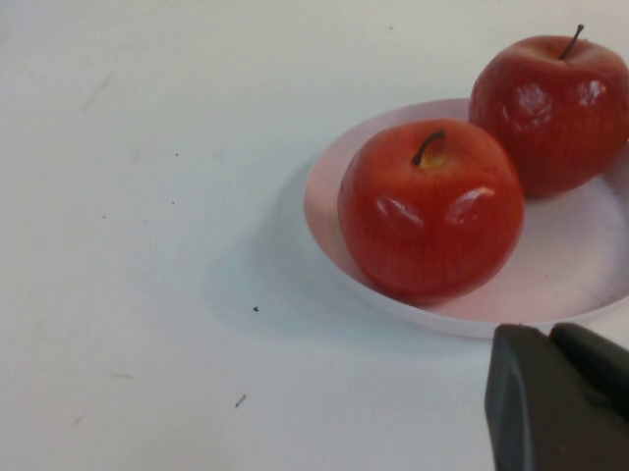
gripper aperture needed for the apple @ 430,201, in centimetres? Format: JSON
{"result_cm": 7.4}

